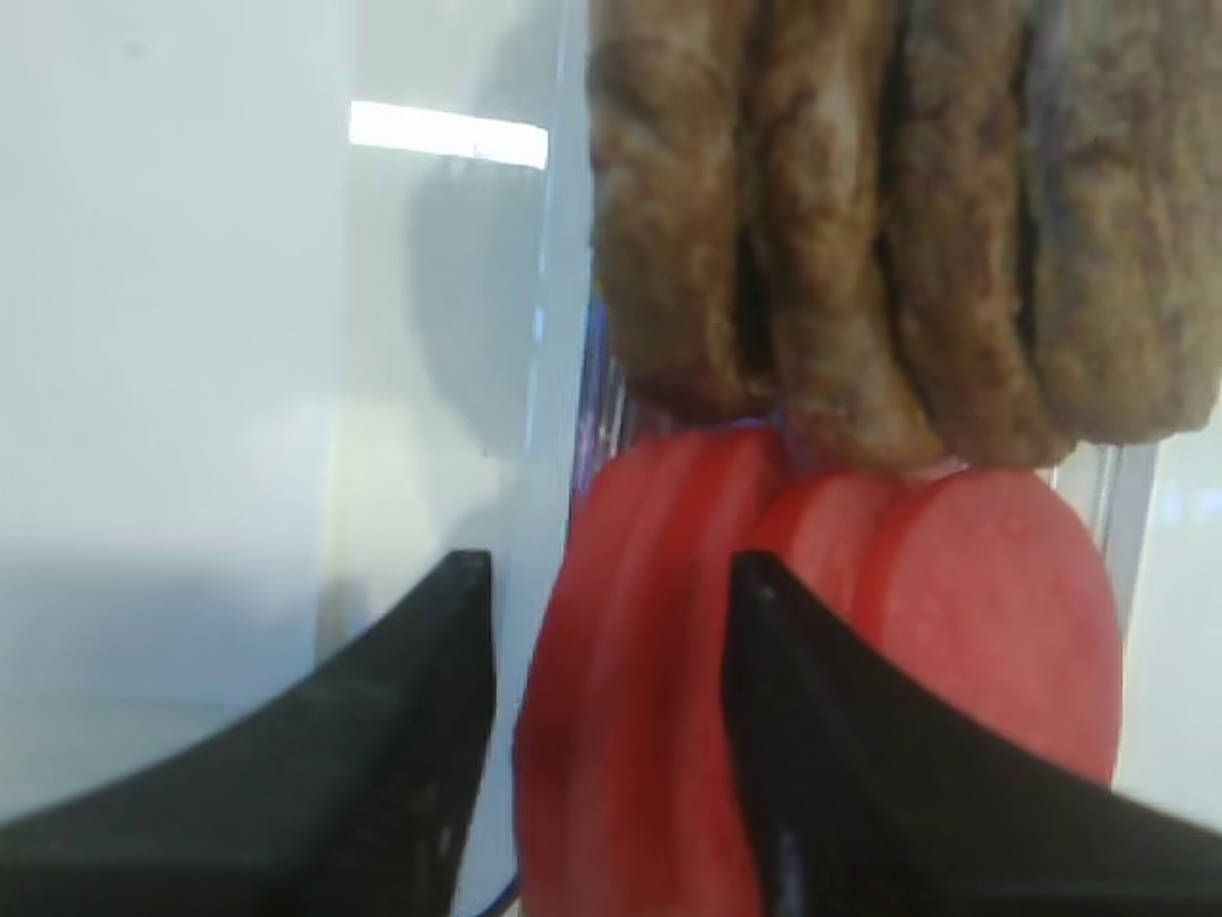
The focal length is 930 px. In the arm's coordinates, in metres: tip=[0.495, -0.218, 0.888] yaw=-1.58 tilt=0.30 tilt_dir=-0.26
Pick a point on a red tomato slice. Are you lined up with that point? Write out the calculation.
Red tomato slice: at (821, 526)
Spot straight below the gripper: (612, 618)
Gap right in the image ≈ 0.035 m
Gap up in the image ≈ 0.007 m
Image right, in the arm's axes = (cos(yaw), sin(yaw)) = (cos(-1.58), sin(-1.58)) = (-0.009, -1.000)
Image up, in the arm's axes = (-sin(yaw), cos(yaw)) = (1.000, -0.009)
Move = gap right × image right + gap up × image up = 0.035 × (-0.009, -1.000) + 0.007 × (1.000, -0.009) = (0.007, -0.035) m
New position = tip + move = (0.495, -0.218) + (0.007, -0.035) = (0.502, -0.253) m
Distance to move = √(0.007² + (-0.035)²) = 0.036 m
Lined up (within 0.02 m)? 0.036 ≥ 0.02, so no
